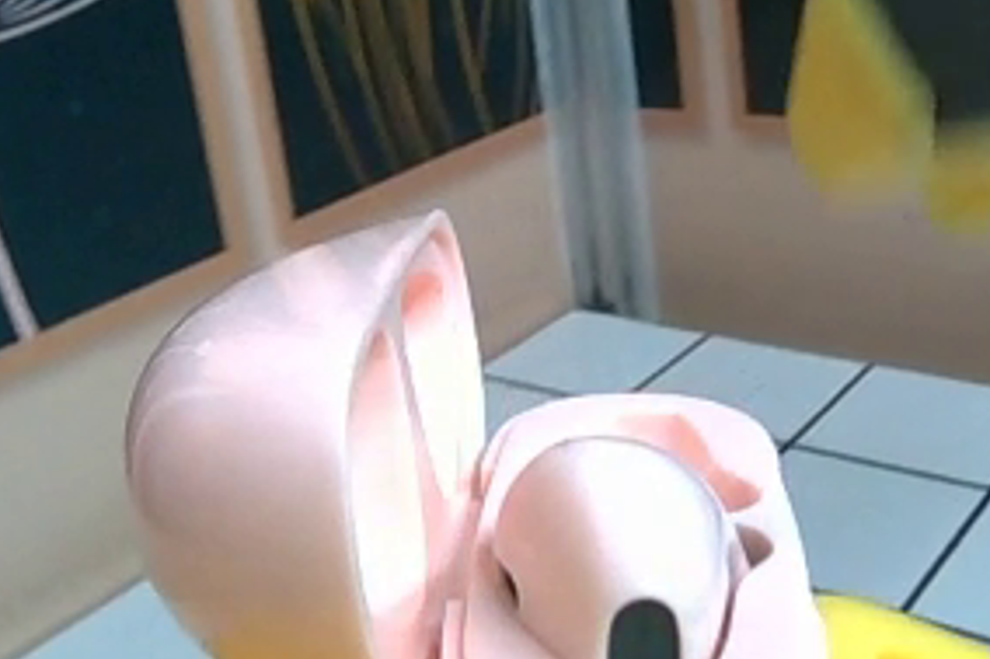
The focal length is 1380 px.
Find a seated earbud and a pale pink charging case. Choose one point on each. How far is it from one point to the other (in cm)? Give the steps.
Seated earbud: at (618, 556), depth: about 6.8 cm
Pale pink charging case: at (318, 486), depth: about 6.7 cm
Gap across the image: about 1.5 cm
Depth gap = 6.8 - 6.7 = 0.1 cm
Straight-line distance = sqrt(gap across the image^2 + depth gap^2) = sqrt(1.5^2 + 0.1^2) = 1.5 cm
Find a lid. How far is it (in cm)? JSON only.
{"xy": [311, 416], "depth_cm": 6.9}
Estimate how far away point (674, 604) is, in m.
0.07
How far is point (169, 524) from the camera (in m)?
0.07
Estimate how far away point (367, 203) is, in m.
0.74
